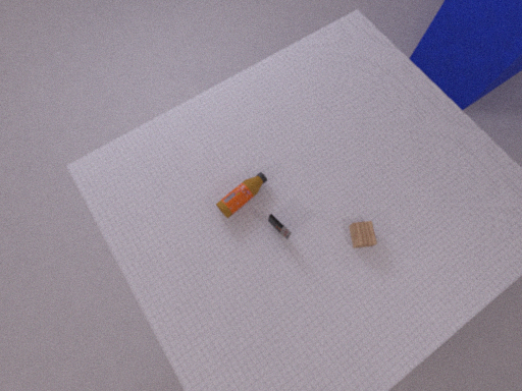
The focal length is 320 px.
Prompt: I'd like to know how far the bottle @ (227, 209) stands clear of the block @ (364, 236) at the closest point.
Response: 9.6 inches

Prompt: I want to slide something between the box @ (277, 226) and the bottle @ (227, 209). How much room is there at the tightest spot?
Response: 2.8 inches

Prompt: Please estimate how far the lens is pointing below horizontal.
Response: 71°

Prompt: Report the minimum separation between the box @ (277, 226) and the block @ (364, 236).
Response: 6.3 inches

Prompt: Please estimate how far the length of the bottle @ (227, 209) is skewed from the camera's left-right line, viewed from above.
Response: 42°

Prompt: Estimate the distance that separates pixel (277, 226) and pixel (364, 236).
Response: 8.5 inches

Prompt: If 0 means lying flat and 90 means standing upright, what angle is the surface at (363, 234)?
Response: 0°

